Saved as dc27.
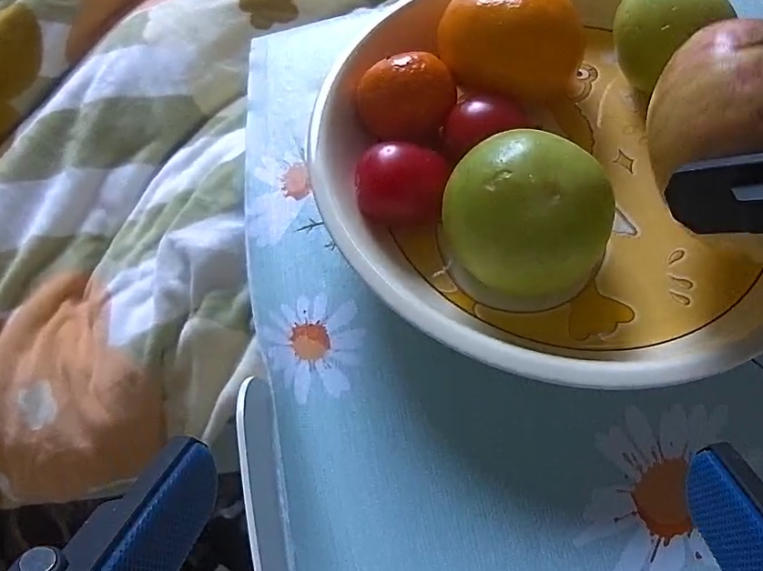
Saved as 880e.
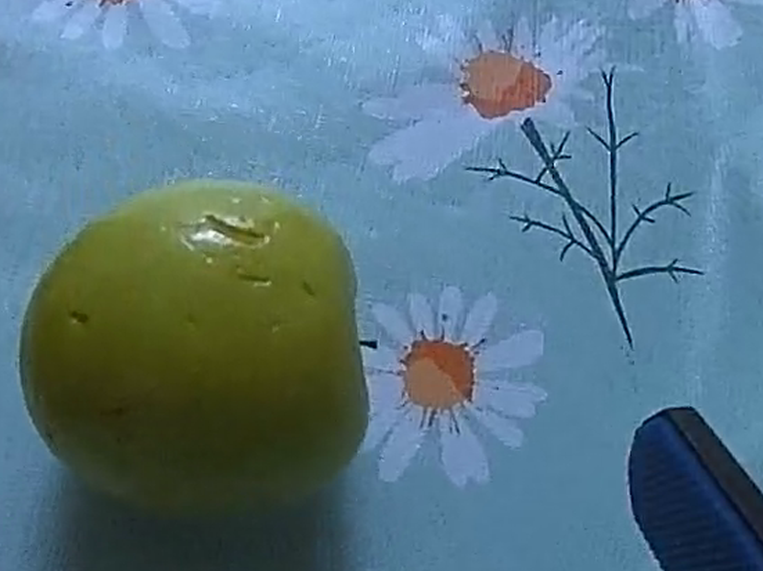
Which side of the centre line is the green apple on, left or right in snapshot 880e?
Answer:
left
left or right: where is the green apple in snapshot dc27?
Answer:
right
